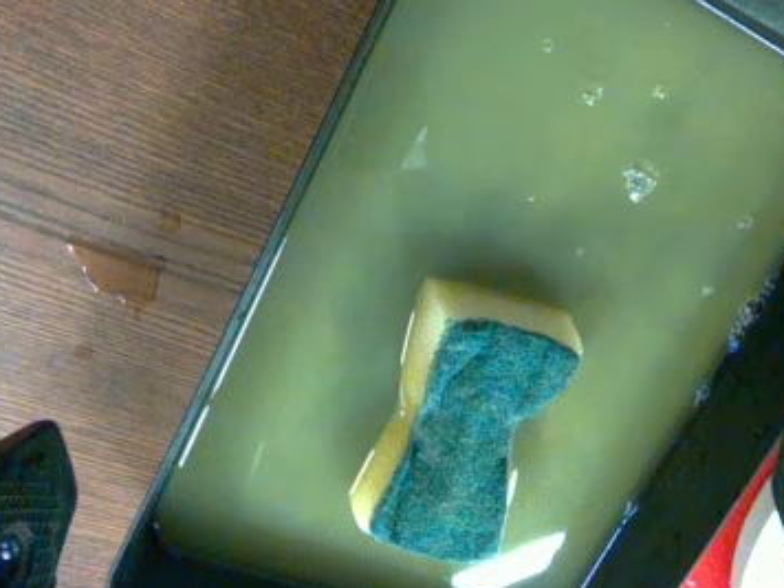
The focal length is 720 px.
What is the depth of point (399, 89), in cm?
23.0
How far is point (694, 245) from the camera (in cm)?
26.3
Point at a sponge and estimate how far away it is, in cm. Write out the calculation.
Position in the image: (494, 346)
Opposite edges: (421, 553), (509, 295)
Apparent span = sqrt((509 - 421)^2 + (553 - 295)^2) = 273 px
Real span ≈ 9.4 cm
Distance = focal length * real span / apparent span = 720 * 9.4 / 273 = 24.8 cm
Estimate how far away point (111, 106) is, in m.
0.221
